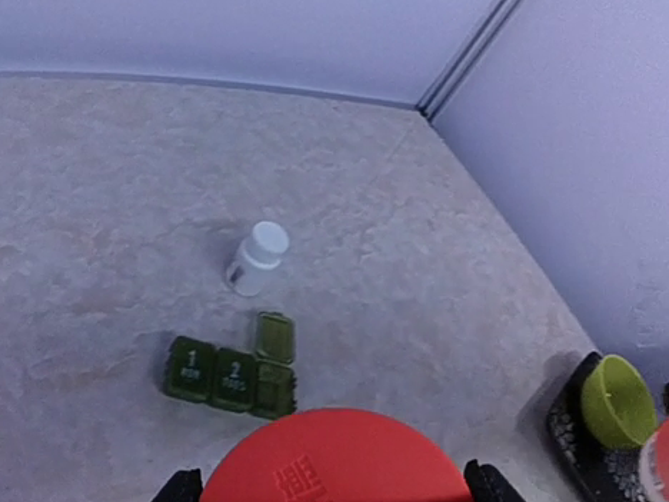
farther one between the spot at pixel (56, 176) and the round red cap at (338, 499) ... the spot at pixel (56, 176)
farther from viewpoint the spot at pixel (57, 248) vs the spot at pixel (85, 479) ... the spot at pixel (57, 248)
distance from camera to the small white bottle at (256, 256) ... 0.368 m
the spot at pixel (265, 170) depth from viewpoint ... 0.513 m
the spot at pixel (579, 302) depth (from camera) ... 0.721 m
